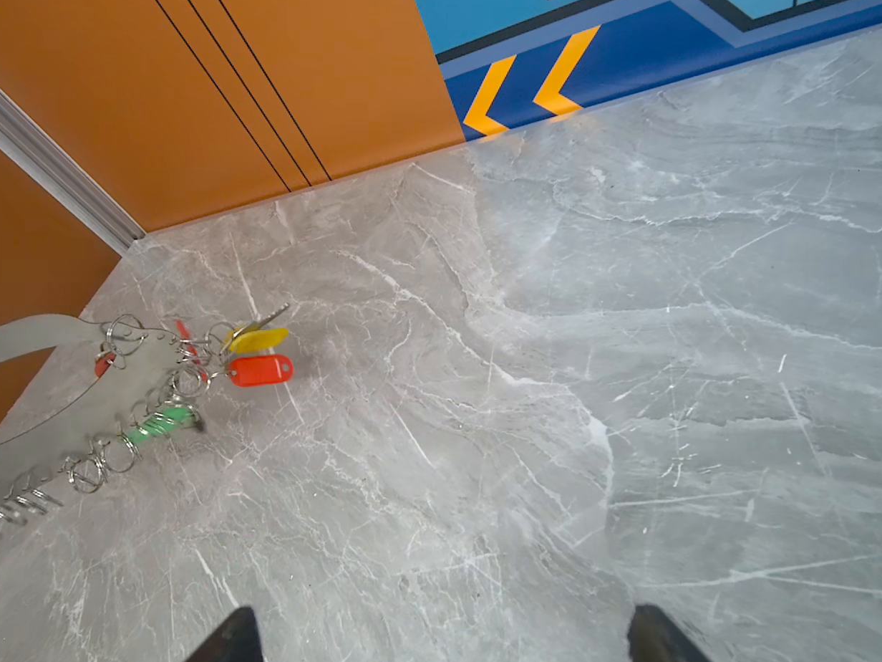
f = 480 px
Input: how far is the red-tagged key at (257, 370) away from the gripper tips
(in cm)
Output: 36.5
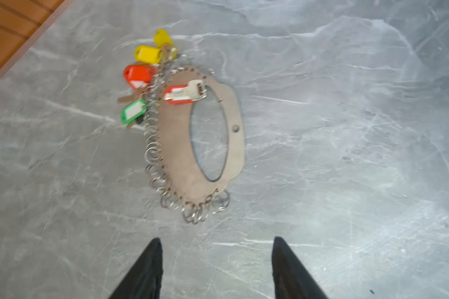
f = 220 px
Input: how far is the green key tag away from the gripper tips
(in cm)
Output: 25.8
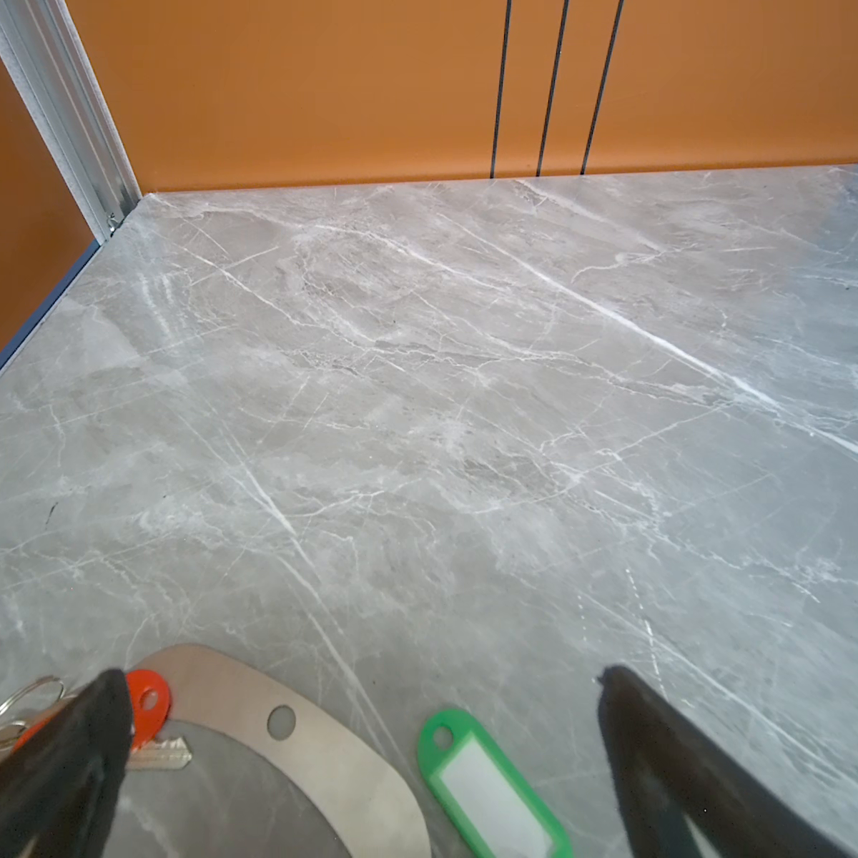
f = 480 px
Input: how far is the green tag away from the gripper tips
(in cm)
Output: 7.3
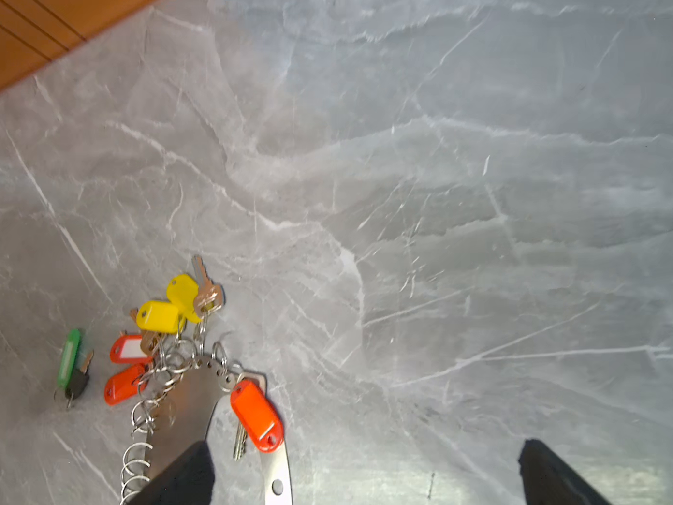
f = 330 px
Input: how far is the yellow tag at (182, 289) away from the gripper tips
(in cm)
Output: 22.8
